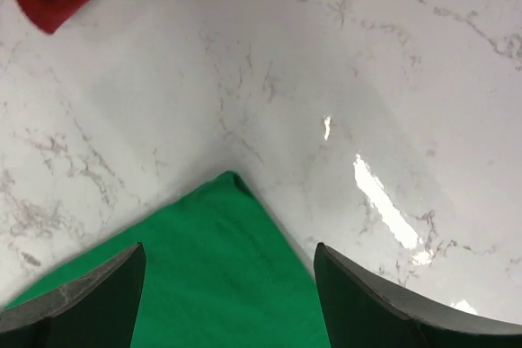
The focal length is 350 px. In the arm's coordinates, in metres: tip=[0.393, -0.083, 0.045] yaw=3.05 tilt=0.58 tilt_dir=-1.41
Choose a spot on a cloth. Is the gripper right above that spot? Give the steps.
Cloth: pixel (231, 344)
Going straight down, the gripper lands at: (238, 229)
Gap right in the image ≈ -0.004 m
Gap up in the image ≈ -0.073 m
Image right, in the arm's axes = (cos(yaw), sin(yaw)) = (cos(3.05), sin(3.05)) = (-0.996, 0.091)
Image up, in the arm's axes = (-sin(yaw), cos(yaw)) = (-0.091, -0.996)
Move = gap right × image right + gap up × image up = -0.004 × (-0.996, 0.091) + (-0.073) × (-0.091, -0.996) = (0.011, 0.072) m
Goal = tip + move = (0.393, -0.083) + (0.011, 0.072) = (0.404, -0.011) m
Distance to move = √(0.011² + 0.072²) = 0.073 m
Lined up (within 0.02 m)? 0.073 ≥ 0.02, so no
